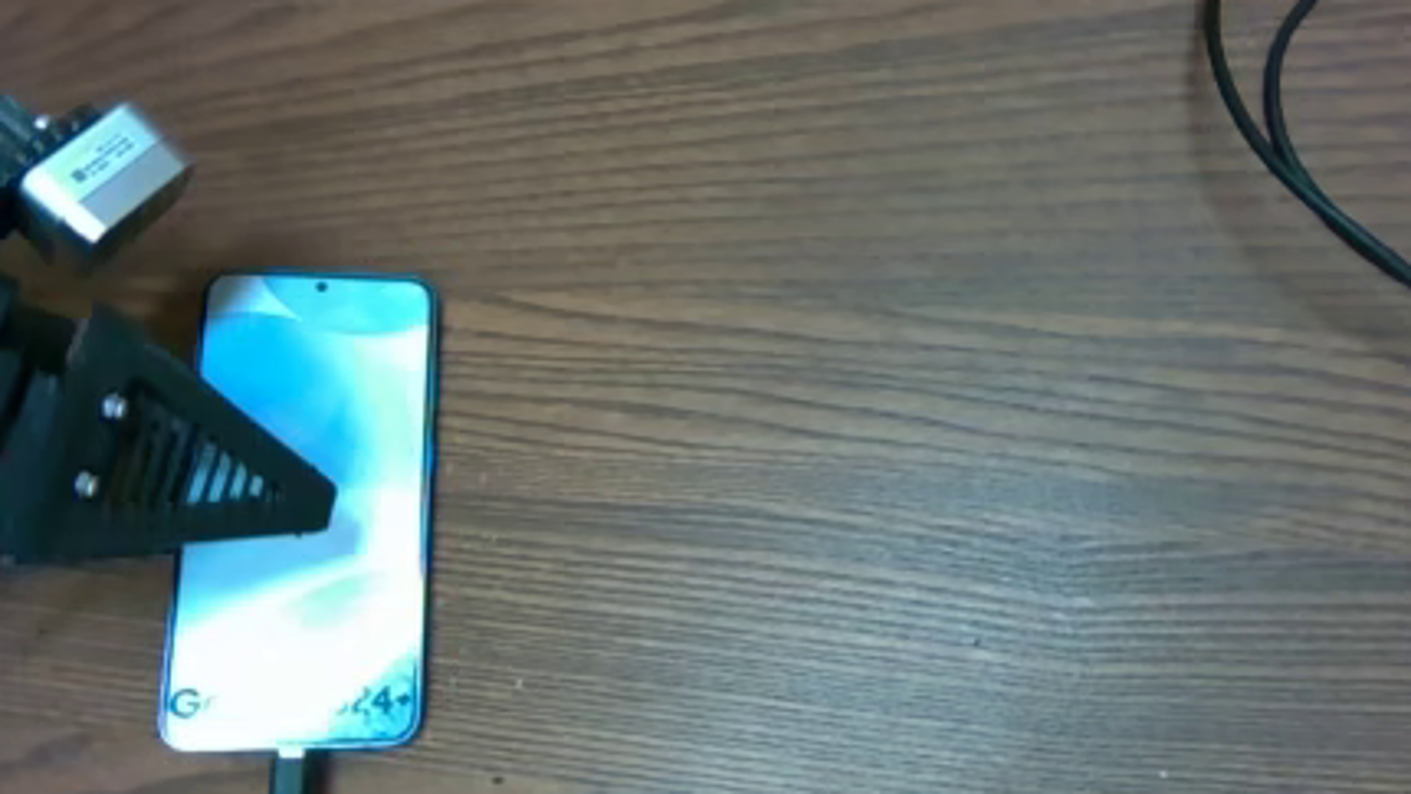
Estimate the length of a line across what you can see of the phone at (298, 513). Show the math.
Actual span ≈ 16.2 cm
Endpoints: (290, 750), (308, 275)
Apparent span = √((308 - 290)² + (750 - 275)²) = 475 px
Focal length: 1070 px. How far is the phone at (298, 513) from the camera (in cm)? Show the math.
Depth = focal length × actual span / apparent span = 1070 × 16.2 / 475 = 36.5 cm
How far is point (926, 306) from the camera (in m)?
0.35
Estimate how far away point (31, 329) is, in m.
0.28
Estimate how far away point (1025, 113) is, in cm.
36.4
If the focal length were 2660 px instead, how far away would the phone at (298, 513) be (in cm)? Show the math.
Depth = focal length × actual span / apparent span = 2660 × 16.2 / 475 = 90.7 cm
